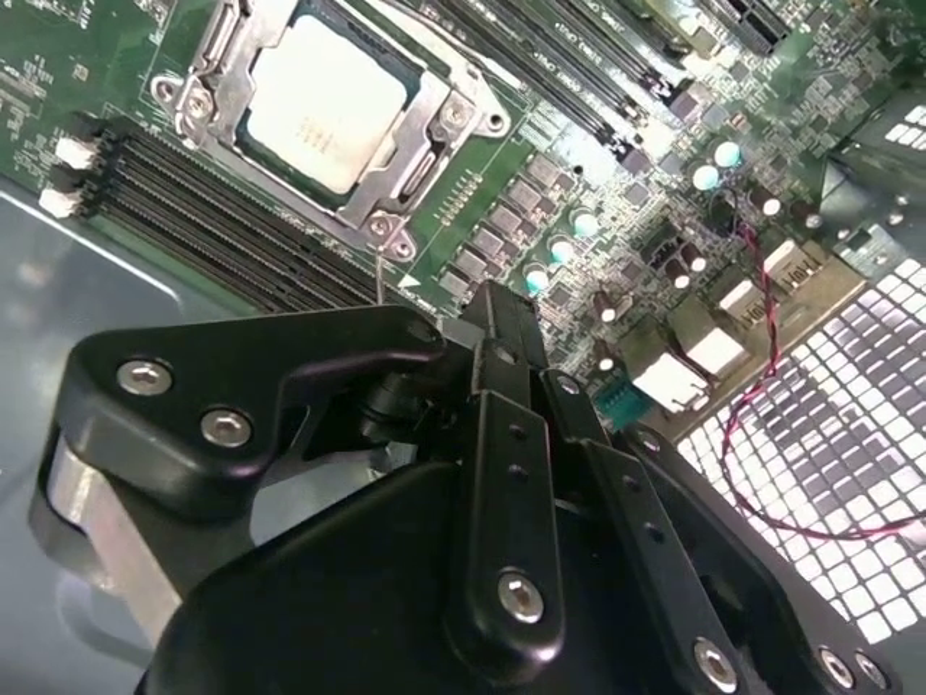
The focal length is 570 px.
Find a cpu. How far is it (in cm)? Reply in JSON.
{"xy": [320, 110], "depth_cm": 18.4}
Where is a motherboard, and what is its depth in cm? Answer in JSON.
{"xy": [608, 187], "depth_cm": 20.0}
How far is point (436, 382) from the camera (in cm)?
11.1
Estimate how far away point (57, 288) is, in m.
0.208
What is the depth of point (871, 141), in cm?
17.8
